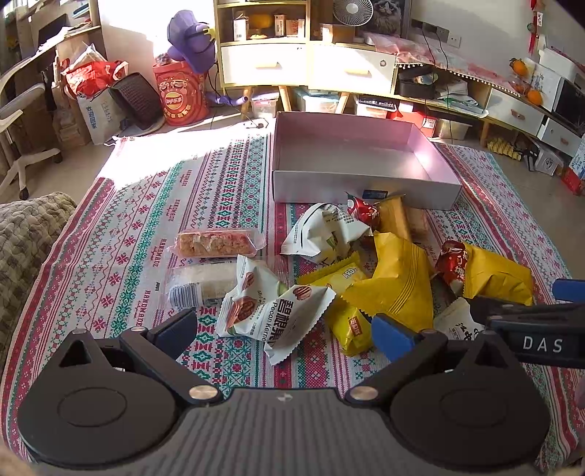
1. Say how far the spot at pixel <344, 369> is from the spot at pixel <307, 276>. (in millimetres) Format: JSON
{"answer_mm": 83}
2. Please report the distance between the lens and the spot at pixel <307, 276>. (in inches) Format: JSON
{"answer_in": 9.0}
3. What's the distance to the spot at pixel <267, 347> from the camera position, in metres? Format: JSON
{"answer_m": 0.203}
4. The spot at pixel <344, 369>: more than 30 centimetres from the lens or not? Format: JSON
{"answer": false}
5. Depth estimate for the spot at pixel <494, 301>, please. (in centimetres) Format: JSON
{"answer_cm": 12.2}
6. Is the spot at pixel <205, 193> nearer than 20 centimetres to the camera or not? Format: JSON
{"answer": false}
